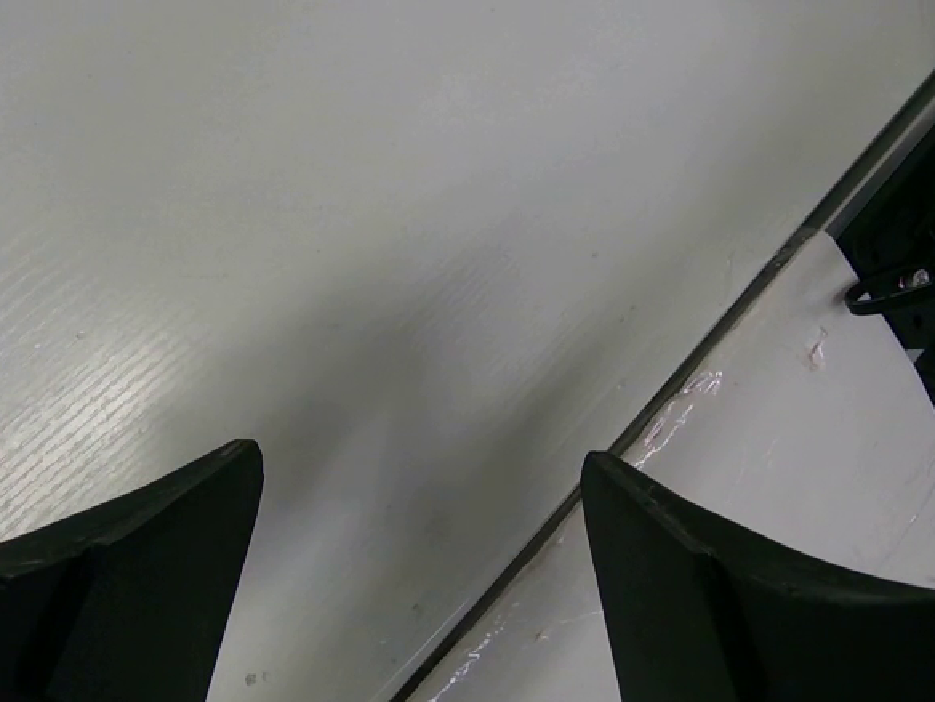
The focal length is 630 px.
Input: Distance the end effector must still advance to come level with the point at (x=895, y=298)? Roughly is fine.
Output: Looking down the gripper's axis, the fingertips are behind the point at (x=895, y=298) by 0.13 metres.
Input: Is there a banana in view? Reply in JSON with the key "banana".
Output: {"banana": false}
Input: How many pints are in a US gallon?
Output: 8 pints
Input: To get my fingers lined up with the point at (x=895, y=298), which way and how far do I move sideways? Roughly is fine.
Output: To be in line with the point at (x=895, y=298), the fingertips should slide 0.21 metres right.
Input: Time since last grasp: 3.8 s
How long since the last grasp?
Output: 3.8 s
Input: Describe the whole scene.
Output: A smooth, pale grey surface with a few small marks fills most of the view, with a soft shine at the left. A dark diagonal gap separates it from another pale panel at the lower right, which has scuffed, chipped-looking patches. Two dark gripper fingers reach in from the bottom, and there is a dark area with a small black object at the right edge.
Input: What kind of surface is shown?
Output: A smooth, pale grey surface
